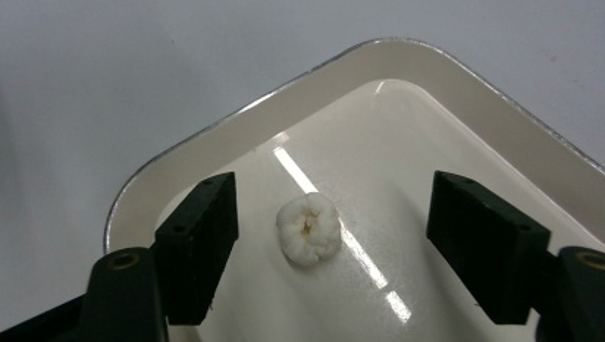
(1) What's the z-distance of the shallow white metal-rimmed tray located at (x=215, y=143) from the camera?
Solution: about 5.0 inches
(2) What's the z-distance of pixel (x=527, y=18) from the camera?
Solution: about 6.4 inches
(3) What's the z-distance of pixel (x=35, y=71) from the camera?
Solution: about 7.1 inches
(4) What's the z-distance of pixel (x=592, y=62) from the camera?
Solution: about 5.7 inches
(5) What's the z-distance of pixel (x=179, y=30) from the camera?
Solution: about 7.3 inches
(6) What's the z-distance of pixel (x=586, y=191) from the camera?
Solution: about 4.1 inches
